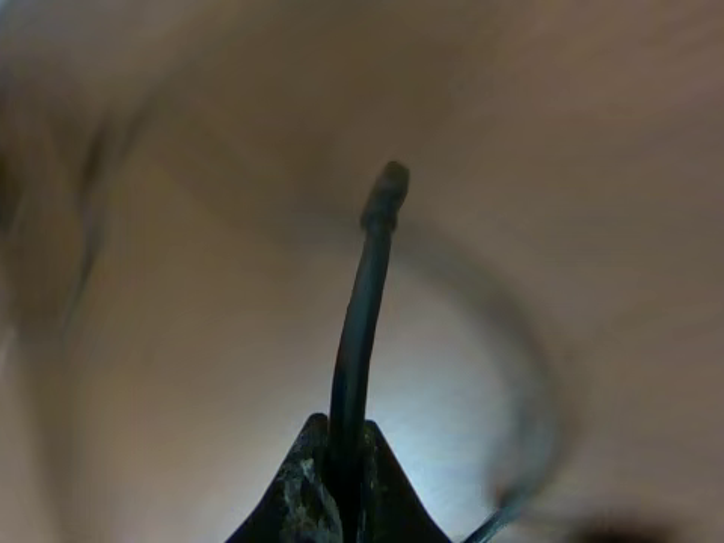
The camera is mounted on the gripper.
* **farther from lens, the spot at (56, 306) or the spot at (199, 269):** The spot at (56, 306).
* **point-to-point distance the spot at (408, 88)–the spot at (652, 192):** 11.2 centimetres.
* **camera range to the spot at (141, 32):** 37.4 centimetres.
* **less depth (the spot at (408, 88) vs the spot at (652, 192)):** The spot at (652, 192).
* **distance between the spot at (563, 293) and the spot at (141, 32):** 36.6 centimetres.
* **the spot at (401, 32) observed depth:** 22.2 centimetres.
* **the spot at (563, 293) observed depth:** 19.4 centimetres.
